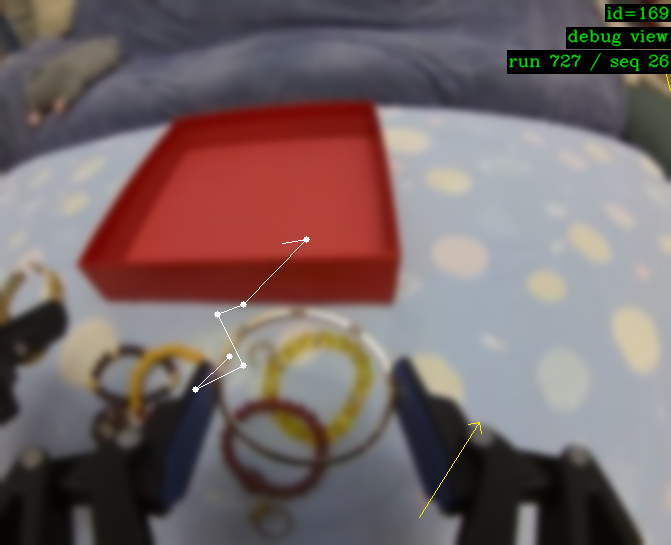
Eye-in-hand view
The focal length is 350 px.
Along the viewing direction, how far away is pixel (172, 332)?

23.8 centimeters

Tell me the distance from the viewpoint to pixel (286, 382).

21.3 centimeters

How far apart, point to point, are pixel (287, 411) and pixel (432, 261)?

15.8 centimeters

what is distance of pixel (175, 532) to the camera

14.7 centimeters

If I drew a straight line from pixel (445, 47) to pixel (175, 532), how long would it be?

114.4 centimeters

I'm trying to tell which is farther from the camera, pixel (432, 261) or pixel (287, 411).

pixel (432, 261)

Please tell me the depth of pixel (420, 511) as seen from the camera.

15.7 centimeters

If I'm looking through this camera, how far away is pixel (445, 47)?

84.4 centimeters

